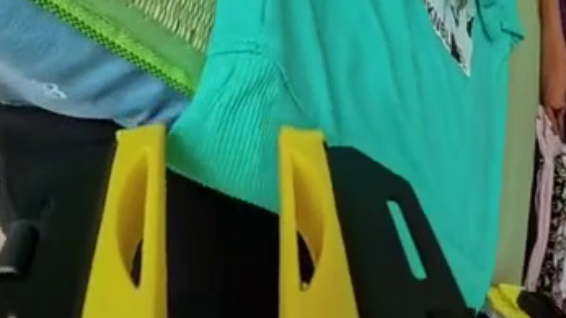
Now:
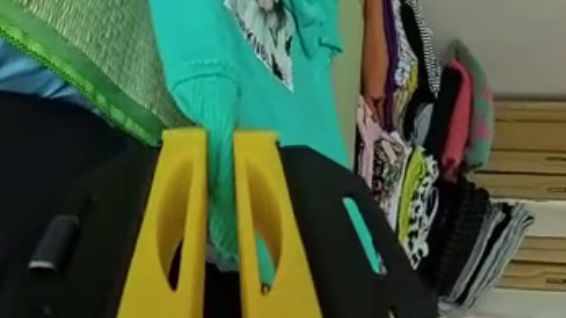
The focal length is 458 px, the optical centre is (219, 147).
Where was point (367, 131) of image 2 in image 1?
[547, 144]
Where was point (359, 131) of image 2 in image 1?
[539, 144]
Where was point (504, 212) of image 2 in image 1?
out of view
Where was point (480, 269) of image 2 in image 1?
out of view
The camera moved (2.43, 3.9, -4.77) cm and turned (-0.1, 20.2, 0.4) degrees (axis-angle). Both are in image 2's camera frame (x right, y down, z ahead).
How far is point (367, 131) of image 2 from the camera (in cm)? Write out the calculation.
Match in image 1: (547, 144)
Lens distortion: too large to triangulate
Estimated depth ≈ 158.8 cm
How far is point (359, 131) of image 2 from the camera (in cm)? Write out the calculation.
Match in image 1: (539, 144)
Lens distortion: too large to triangulate
Estimated depth ≈ 155.3 cm
